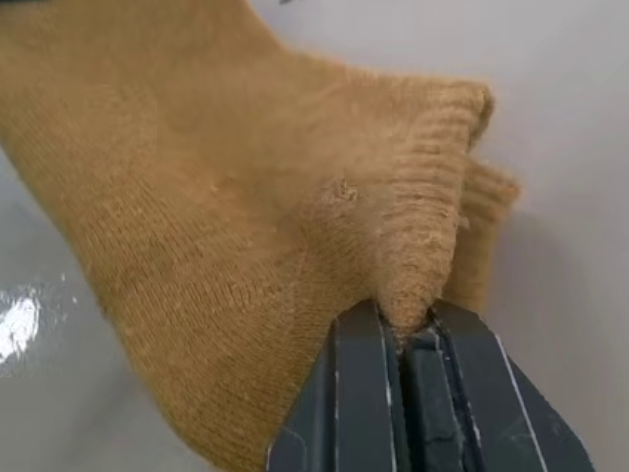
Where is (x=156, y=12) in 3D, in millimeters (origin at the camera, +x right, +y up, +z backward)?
(-40, 57, -152)

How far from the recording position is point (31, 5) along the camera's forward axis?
159mm

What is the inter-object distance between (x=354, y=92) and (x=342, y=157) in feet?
0.067

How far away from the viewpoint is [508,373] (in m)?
0.067

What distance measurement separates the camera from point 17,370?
0.532ft

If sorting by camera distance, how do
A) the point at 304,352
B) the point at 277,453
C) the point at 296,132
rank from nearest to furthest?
the point at 277,453, the point at 304,352, the point at 296,132

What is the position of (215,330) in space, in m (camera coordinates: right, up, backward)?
(-0.018, -0.017, -0.106)

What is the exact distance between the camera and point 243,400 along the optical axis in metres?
0.099

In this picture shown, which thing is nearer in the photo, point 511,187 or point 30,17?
point 511,187

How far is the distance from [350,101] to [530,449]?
86 mm

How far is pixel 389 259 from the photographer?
9.1 centimetres

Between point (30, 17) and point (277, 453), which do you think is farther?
point (30, 17)

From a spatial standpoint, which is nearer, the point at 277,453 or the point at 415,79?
the point at 277,453

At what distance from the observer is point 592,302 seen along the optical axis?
0.414 ft

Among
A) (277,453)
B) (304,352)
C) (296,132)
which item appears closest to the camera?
(277,453)

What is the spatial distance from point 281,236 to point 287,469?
6.1 cm

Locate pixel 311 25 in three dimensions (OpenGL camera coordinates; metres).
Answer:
(-0.001, 0.067, -0.188)

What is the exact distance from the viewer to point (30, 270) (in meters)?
0.175

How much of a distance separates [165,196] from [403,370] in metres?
0.072

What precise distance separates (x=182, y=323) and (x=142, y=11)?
0.088 m

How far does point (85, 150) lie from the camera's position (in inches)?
5.39

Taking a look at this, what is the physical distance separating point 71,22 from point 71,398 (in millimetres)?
98

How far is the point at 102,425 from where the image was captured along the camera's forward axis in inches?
5.81
